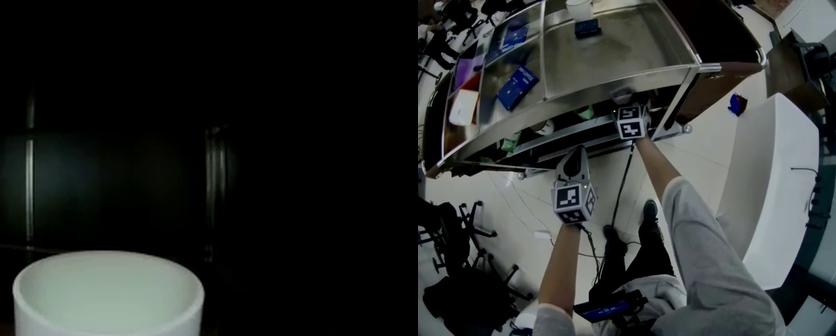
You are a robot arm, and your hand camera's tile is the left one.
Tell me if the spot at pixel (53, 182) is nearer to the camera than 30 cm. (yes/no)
No.
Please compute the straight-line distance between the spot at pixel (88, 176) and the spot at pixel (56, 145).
roughly 9 cm
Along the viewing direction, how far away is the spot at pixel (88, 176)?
39 cm, roughly.
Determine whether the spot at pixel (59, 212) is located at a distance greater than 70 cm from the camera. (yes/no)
No.
